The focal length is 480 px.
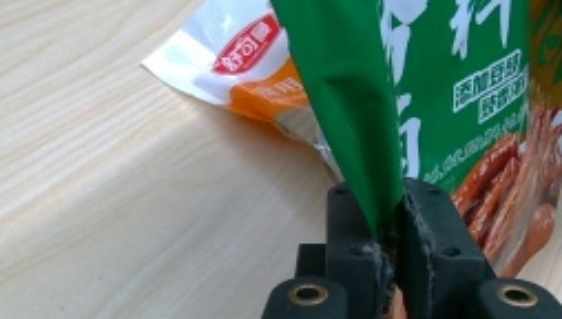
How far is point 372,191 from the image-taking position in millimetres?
89

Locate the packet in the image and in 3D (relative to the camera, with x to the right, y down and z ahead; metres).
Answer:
[237,56], at (-0.023, -0.058, 0.280)

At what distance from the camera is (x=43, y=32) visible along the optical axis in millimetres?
297

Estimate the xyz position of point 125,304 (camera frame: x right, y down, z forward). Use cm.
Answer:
(-5.9, 5.6, 18.9)

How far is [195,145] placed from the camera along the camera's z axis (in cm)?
24.8

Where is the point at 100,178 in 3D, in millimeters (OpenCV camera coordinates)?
(-81, 9, 230)

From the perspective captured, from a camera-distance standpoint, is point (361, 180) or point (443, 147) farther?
point (443, 147)

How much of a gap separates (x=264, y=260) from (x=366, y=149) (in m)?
0.132

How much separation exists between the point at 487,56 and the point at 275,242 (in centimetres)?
12.8

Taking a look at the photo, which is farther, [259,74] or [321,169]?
[259,74]

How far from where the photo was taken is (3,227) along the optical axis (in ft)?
0.686

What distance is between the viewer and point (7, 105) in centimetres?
25.5

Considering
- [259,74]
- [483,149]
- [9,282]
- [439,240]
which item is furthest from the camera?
[259,74]

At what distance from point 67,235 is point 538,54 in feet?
0.625

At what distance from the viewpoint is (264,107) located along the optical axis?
0.791 ft

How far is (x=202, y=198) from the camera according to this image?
0.226 meters

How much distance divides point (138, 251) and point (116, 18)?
16.8cm

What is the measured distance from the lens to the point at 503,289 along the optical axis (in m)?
0.068
